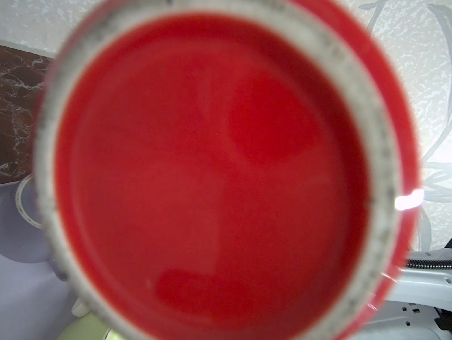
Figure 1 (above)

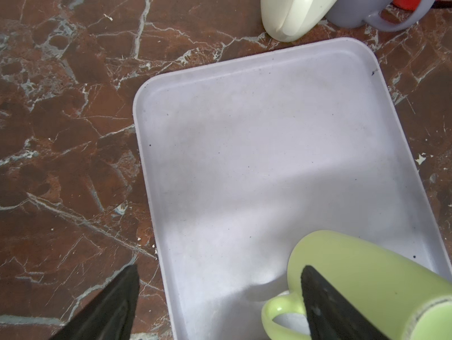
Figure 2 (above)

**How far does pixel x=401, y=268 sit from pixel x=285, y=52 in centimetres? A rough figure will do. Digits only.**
20

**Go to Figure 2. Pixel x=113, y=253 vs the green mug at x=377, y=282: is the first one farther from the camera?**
Yes.

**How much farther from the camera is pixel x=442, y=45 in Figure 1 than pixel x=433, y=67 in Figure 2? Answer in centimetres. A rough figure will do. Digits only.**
24

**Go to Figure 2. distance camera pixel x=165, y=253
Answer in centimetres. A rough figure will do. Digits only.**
18

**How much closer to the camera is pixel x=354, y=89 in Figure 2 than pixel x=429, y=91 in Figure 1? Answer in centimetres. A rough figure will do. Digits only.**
28

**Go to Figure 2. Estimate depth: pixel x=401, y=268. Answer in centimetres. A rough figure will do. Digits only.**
12

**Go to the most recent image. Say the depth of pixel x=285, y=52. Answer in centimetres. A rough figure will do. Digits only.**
21

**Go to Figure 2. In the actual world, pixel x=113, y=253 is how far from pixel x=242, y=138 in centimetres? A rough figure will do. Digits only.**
17

